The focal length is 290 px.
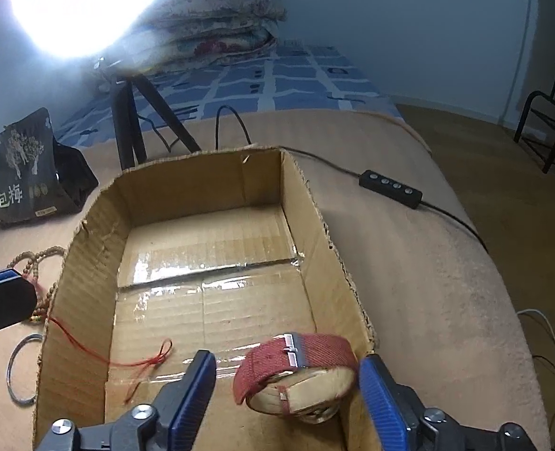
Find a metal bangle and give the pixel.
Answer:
(22, 367)

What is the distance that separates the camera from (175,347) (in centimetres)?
18.1

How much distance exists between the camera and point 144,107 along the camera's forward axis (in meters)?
0.656

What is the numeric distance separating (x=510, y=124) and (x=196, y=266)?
214.7 centimetres

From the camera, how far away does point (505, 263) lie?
25.27 inches

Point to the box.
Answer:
(330,234)

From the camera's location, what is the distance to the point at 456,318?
189mm

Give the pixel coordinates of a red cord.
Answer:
[154, 359]

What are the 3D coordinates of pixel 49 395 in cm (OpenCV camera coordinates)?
(-13.2, 8.7, 10.5)

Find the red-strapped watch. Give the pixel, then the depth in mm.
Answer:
[299,376], 109 mm

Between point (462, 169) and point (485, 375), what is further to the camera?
point (462, 169)

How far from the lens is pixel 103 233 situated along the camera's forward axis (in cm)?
22.3

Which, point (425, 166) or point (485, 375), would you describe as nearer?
point (485, 375)

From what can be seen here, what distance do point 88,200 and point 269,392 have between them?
1.213 ft

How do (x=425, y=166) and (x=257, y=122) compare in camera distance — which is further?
(x=257, y=122)

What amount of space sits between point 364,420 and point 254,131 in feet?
1.330

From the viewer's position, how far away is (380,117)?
47.0 centimetres

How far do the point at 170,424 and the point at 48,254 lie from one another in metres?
0.331

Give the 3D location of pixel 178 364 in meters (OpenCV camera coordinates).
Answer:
(-0.068, 0.091, 0.172)

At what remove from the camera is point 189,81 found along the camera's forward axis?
796 mm

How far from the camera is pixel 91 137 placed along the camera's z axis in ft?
1.823
